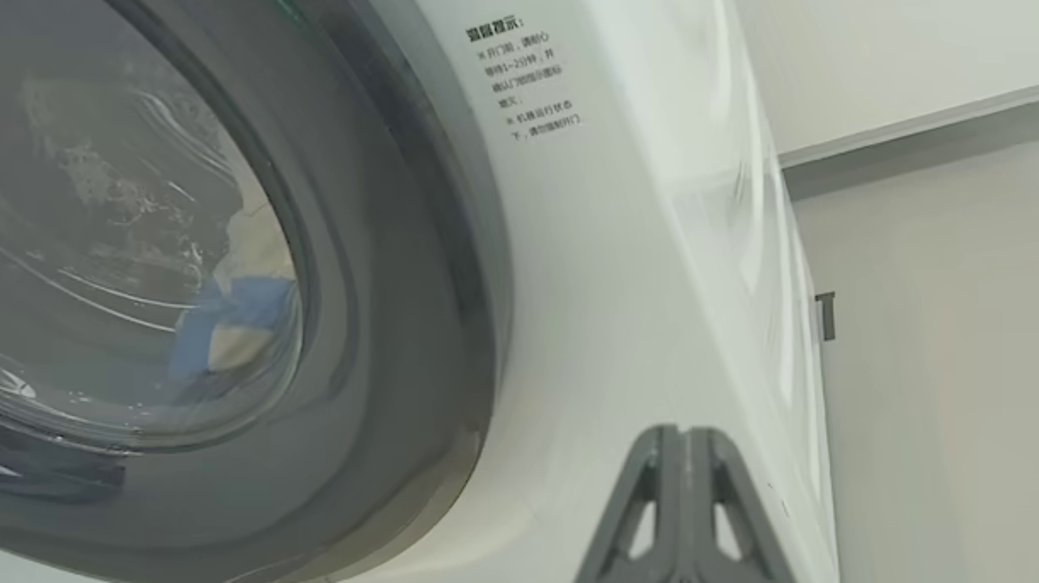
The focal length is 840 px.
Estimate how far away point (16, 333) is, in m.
0.440
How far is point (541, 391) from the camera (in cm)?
39.5
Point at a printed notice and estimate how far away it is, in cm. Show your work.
Location: (519, 58)
Edges: (503, 18), (546, 134)
Size in the image = √((546 - 503)² + (134 - 18)²) = 124 px
Actual size ≈ 4.2 cm
Depth = focal length · actual size / size in the image = 840 · 4.2 / 124 = 28.5 cm
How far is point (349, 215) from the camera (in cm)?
31.1
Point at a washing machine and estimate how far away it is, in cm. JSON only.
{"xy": [170, 169], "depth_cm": 37.1}
